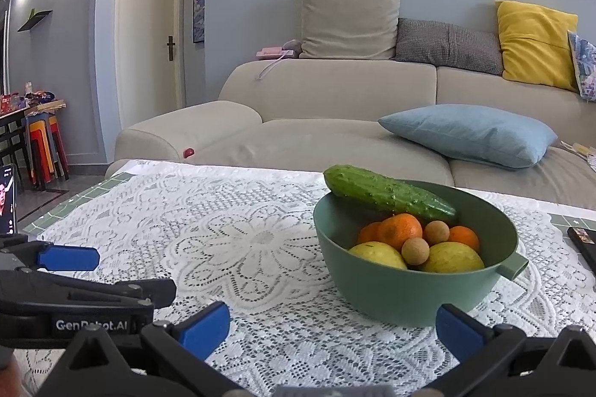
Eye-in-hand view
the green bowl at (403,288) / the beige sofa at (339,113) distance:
117.9 cm
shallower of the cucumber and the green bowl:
the green bowl
